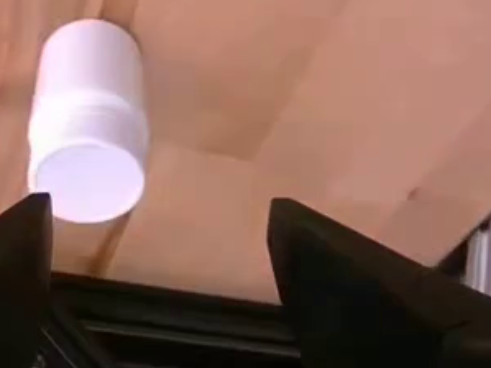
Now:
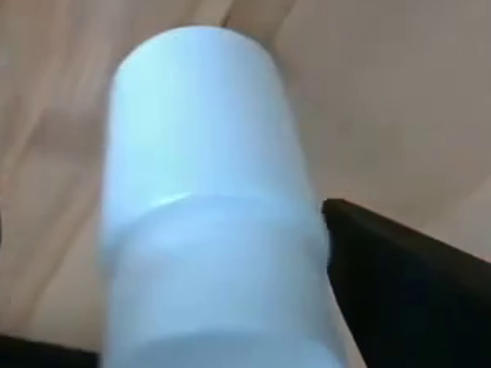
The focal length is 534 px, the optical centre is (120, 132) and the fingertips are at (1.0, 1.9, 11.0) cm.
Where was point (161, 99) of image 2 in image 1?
[61, 58]
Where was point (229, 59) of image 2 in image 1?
[98, 35]
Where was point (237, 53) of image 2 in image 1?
[104, 31]
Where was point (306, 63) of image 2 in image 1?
[153, 37]
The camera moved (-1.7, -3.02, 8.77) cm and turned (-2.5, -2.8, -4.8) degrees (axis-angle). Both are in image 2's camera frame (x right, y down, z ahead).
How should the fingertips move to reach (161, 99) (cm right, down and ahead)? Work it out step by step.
In image 1: (61, 58)
Lens distortion: small
With the camera's turn undone = (61, 58) rotated by (2.5, 2.8, 4.8) degrees = (94, 31)
Parallax in y = 31 - 99 = -68 px
Pixels from centre = 31 - 132 = -101 px
Depth = (focal length * move down - pixels from centre * move ahead) / parallax = (534 * (-3.02) - (-101) * 8.77) / (-68) = (-1612.68 - (-885.77)) / (-68) = -726.91 / (-68) = 10.7 cm
Right of the camera = (x - centre x) * depth / focal length = (161 - 120) * 10.7 / 534 = 0.8 cm
Down from the camera = (y - centre y) * depth / focal length = (99 - 132) * 10.7 / 534 = -0.7 cm
From the fingertips = (right, down, depth) - fingertips = (0.8, -0.7, 10.7) - (1.0, 1.9, 11.0) = (-0.2, -2.6, -0.3) cm
Is that point where the fingertips would close? no
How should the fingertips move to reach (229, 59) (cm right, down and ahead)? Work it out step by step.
In image 1: (98, 35)
Lens distortion: small
With the camera's turn undone = (98, 35) rotated by (2.5, 2.8, 4.8) degrees = (133, 10)
Parallax in x = 133 - 229 = -96 px
Pixels from centre = 133 - 120 = 13 px
Depth = (focal length * move right - pixels from centre * move ahead) / parallax = (534 * (-1.7) - 13 * 8.77) / (-96) = (-907.8 - 114.01) / (-96) = -1021.81 / (-96) = 10.6 cm
Right of the camera = (x - centre x) * depth / focal length = (229 - 120) * 10.6 / 534 = 2.2 cm
Down from the camera = (y - centre y) * depth / focal length = (59 - 132) * 10.6 / 534 = -1.4 cm
From the fingertips = (right, down, depth) - fingertips = (2.2, -1.4, 10.6) - (1.0, 1.9, 11.0) = (1.2, -3.3, -0.4) cm
Is that point where the fingertips would close? no
